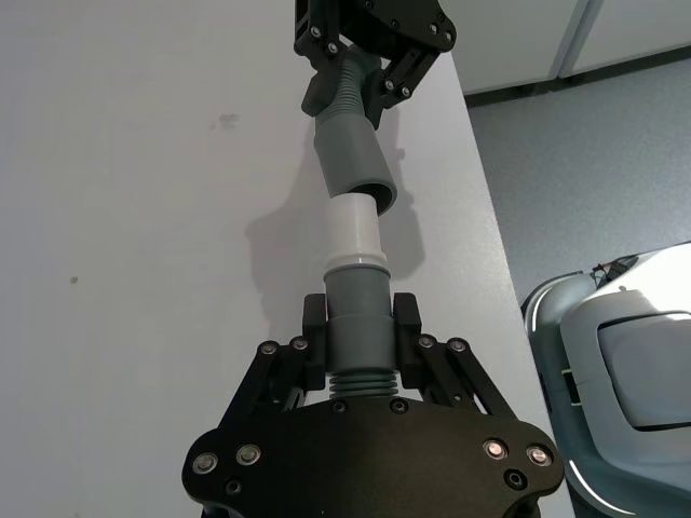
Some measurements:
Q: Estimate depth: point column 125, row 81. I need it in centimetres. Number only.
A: 38.1
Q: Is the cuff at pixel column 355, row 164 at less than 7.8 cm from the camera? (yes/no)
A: No
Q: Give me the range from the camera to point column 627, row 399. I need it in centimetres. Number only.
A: 63.5
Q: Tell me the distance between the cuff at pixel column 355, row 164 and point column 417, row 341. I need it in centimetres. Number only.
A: 8.0
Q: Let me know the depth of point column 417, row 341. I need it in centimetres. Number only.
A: 15.9
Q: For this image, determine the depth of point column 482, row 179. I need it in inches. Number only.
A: 12.4
